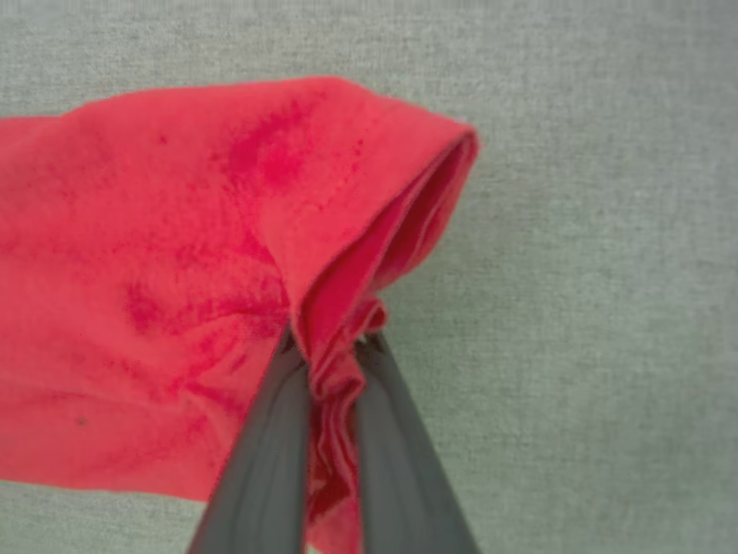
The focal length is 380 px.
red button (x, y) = Not in the image.
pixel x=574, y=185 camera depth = 13.2 cm.
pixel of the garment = x=69, y=269
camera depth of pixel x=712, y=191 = 13.5 cm.
